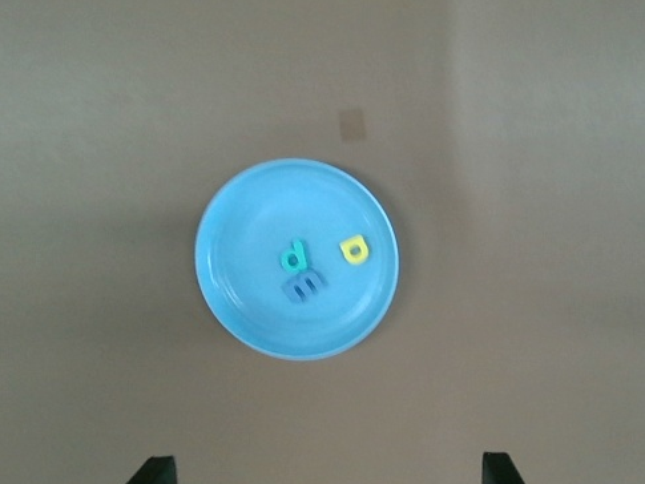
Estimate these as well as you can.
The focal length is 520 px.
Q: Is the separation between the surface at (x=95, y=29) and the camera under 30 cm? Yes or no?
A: No.
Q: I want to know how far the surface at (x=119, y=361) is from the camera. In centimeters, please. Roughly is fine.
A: 57 cm.
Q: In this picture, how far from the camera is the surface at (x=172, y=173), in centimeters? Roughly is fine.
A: 53 cm.
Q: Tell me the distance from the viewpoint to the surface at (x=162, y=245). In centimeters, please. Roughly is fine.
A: 54 cm.
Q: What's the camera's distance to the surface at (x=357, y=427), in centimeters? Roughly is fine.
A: 55 cm.
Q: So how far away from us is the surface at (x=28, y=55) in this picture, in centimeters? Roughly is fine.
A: 52 cm.
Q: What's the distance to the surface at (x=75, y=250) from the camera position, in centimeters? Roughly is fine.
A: 55 cm.
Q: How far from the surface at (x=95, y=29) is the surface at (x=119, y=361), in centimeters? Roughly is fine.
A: 33 cm.
